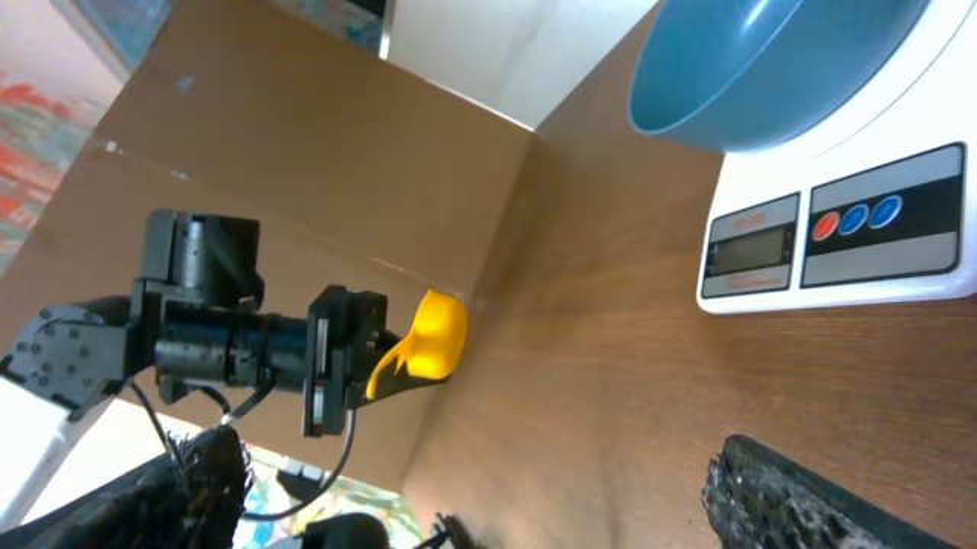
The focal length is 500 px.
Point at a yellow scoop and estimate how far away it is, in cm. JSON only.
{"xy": [429, 349], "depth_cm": 34.9}
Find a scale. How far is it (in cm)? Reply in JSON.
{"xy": [843, 223], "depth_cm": 23.6}
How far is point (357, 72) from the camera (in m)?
1.037
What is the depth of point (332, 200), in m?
0.985
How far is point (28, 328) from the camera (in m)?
0.314
